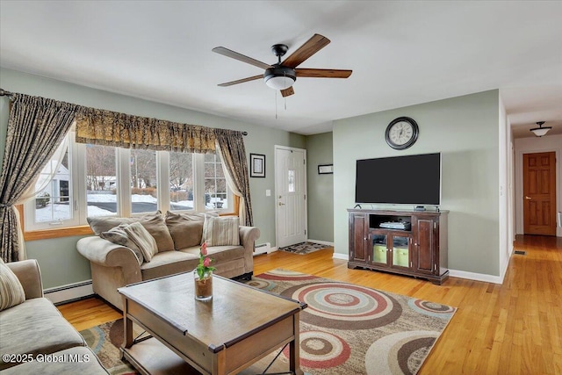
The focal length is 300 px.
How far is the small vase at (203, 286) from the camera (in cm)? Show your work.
Edge pixels: (205, 273), (205, 301)
Real size ≈ 18.8 cm
Size in pixels = 301 - 273 = 28 px
Depth = focal length * real size / size in pixels = 300 * 18.8 / 28 = 201.4 cm
